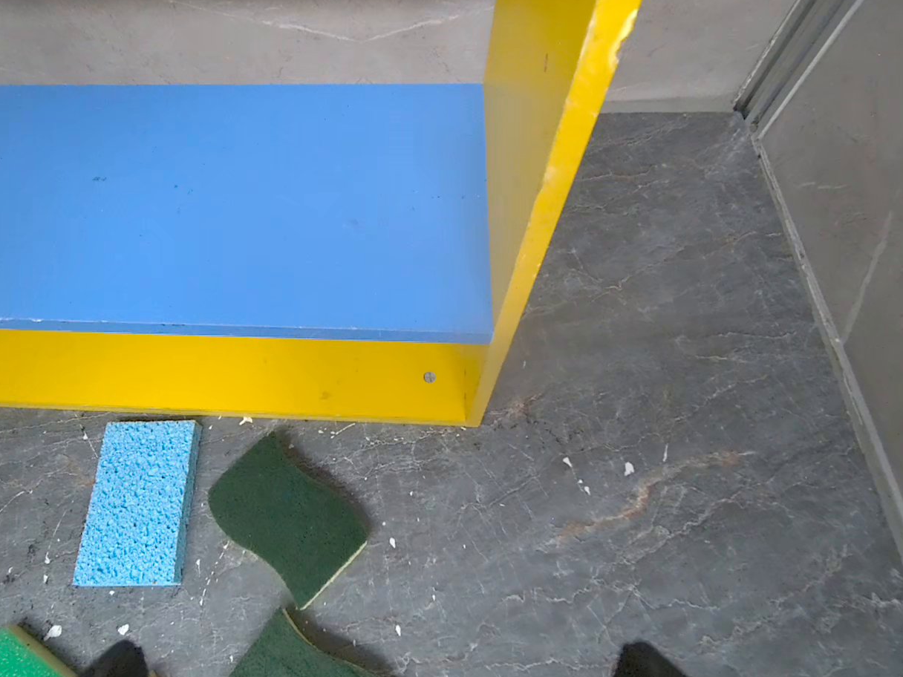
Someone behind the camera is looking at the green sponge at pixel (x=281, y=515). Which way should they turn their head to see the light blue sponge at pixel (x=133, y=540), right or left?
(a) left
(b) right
(a)

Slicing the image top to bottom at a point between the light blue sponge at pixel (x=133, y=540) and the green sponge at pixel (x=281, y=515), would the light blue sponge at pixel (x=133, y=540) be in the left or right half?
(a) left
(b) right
(a)

